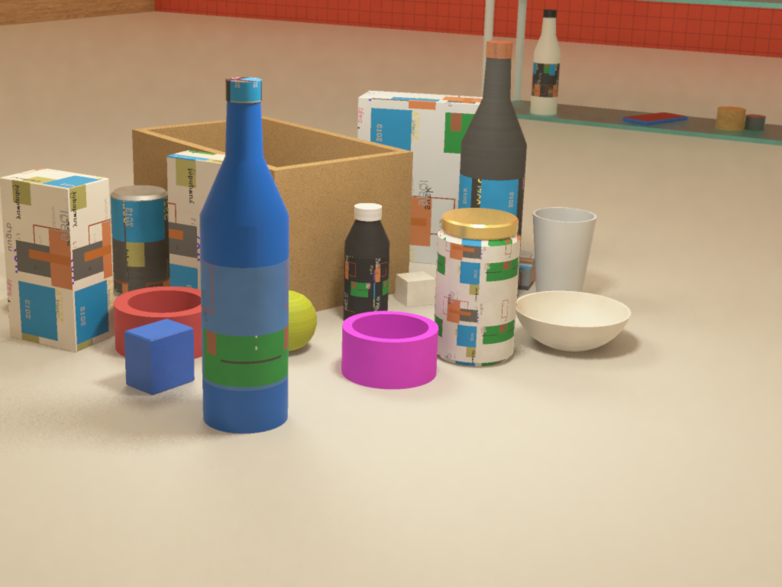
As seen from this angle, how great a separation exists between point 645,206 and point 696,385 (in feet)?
2.588

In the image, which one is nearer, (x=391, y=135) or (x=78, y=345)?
(x=78, y=345)

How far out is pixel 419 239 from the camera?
5.202 ft

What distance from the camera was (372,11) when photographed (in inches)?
190.15

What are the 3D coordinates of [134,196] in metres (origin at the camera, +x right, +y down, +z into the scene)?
(-0.291, -0.109, 1.377)

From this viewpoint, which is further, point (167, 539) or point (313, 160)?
point (313, 160)

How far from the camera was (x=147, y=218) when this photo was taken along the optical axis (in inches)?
54.49

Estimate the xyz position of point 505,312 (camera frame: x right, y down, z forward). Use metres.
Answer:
(0.116, 0.020, 1.224)

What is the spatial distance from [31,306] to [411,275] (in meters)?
0.433

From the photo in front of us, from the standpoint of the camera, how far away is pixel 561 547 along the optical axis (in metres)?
0.885

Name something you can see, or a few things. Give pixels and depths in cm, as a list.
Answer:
- jar (476,286): 120.4 cm

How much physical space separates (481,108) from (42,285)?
1.710 feet

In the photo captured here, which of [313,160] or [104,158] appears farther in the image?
[104,158]

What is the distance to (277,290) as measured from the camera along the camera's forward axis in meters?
1.036

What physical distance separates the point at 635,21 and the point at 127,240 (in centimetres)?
335.3

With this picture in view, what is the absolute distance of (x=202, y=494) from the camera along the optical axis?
0.948 meters

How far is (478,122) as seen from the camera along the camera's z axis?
1.383 meters

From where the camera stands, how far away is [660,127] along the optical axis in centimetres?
264.7
